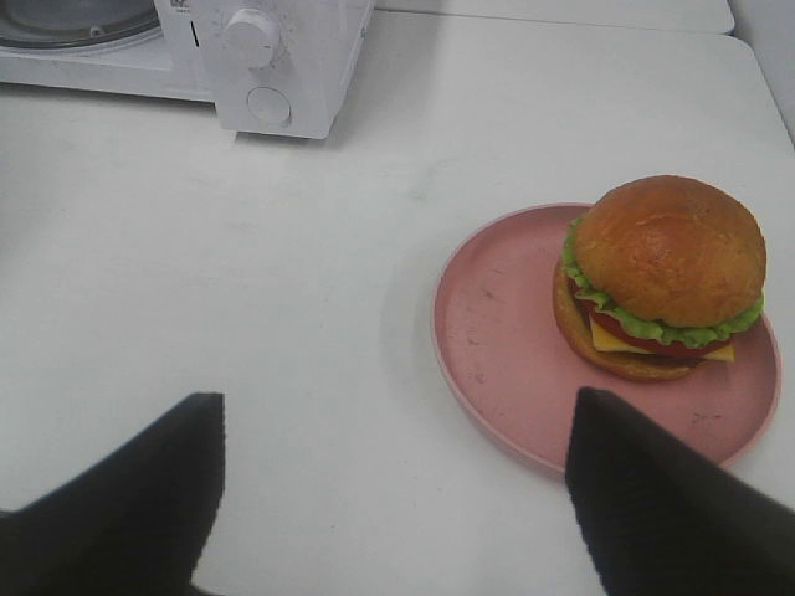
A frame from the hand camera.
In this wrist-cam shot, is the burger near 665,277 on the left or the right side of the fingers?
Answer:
Right.
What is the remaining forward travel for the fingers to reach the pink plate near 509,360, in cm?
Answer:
25.3 cm.
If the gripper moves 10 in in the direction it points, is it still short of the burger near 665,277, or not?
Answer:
No.
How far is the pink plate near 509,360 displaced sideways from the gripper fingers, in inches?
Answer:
3.1 in to the right.
